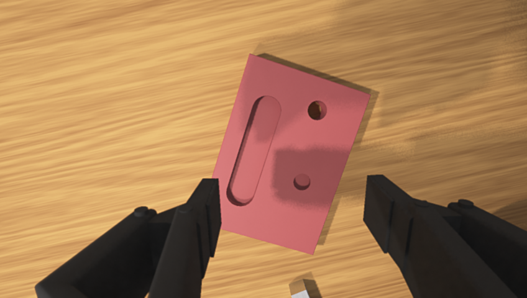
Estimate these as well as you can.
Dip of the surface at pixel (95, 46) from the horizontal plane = 0°
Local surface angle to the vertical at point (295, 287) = 0°
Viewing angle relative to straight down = 9°
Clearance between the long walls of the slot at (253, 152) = 2 centimetres
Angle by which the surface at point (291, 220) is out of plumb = 90°
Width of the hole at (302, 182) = 1 centimetre
